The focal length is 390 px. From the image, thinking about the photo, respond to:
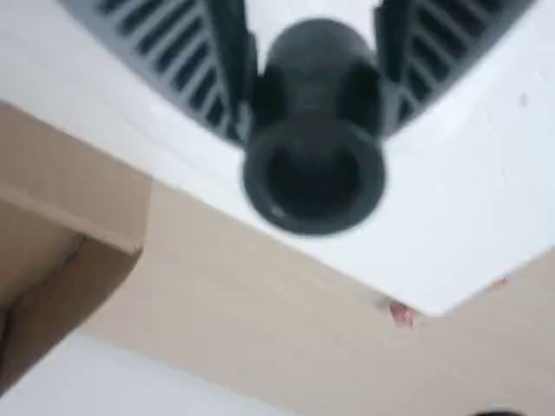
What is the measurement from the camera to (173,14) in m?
0.094

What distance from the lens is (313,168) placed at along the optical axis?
12.9 cm

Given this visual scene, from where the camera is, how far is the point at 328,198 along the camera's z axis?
124 mm

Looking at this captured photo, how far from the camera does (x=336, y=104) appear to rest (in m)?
0.112

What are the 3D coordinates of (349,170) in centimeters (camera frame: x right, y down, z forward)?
(2.0, -1.2, 12.4)

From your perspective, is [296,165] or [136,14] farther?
[296,165]

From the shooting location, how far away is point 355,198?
0.118m

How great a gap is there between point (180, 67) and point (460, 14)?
0.071 m

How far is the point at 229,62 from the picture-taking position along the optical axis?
117mm

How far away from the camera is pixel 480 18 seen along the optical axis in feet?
0.296

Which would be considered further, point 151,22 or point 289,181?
point 289,181

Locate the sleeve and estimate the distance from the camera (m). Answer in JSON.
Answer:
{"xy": [313, 177], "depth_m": 0.129}

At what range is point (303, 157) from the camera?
0.129m

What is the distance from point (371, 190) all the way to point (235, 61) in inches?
2.28

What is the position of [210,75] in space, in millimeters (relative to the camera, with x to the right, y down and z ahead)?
(-23, -40, 118)

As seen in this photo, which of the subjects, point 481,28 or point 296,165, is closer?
point 481,28

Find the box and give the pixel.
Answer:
(52,285)

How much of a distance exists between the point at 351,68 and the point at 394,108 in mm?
19
